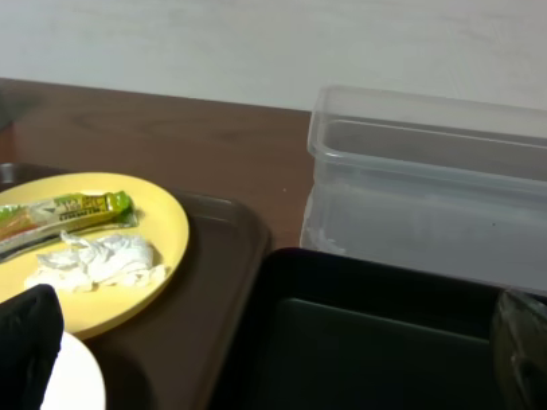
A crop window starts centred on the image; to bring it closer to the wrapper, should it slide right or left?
left
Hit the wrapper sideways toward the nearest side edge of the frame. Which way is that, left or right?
left
